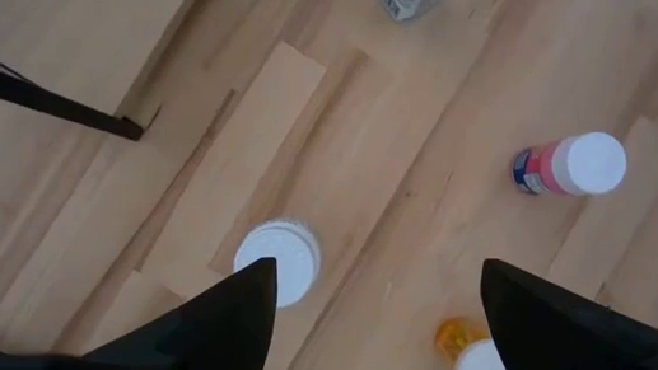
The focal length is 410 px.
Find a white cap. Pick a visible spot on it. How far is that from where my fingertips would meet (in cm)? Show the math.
Where the fingertips would meet: pixel (387, 281), depth ≈ 11.0 cm
White cap: pixel (283, 239), depth ≈ 22.3 cm
Ahead = object depth − fingertip depth = 22.3 − 11.0 = 11.3 cm
Right of the fingertips ≈ -4.6 cm
Down from the fingertips ≈ -0.3 cm
Distance = √(ahead² + right² + down²) = √(11.3² + (-4.6)² + (-0.3)²) = 12.2 cm
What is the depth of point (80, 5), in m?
0.259
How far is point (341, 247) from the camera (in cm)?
32.0
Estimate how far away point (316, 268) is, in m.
0.232
